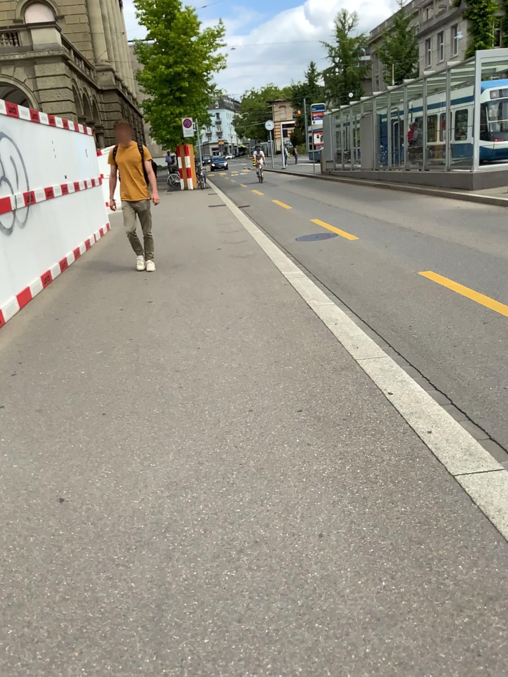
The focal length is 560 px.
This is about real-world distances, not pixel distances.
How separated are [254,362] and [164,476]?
4.83 feet

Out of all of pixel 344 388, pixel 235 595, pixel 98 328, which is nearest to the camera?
pixel 235 595

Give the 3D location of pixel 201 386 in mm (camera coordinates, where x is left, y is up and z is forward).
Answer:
(346, -318, 3590)

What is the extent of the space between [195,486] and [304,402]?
0.99 metres

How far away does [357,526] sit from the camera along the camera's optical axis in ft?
7.14

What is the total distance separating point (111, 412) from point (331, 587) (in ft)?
6.01

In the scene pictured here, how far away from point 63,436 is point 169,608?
57.9 inches

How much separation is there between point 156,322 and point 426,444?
288cm

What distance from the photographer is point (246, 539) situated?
84.2 inches

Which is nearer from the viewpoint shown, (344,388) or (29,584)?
(29,584)

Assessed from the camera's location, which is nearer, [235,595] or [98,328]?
[235,595]

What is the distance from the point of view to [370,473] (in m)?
2.52

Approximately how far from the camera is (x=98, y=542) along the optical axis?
85.5 inches

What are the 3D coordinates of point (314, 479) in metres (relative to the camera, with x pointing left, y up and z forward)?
(-0.27, -0.64, 2.51)

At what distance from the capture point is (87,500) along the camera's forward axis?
2451mm

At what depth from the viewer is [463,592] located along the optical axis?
182 centimetres

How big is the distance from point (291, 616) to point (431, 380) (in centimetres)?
226

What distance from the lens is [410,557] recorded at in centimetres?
199

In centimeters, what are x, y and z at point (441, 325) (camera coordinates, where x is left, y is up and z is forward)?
(-155, 9, 464)

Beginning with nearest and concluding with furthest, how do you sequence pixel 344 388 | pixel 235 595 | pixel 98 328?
pixel 235 595
pixel 344 388
pixel 98 328

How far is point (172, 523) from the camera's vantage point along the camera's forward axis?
226 centimetres

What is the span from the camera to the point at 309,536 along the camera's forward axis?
2.13 metres
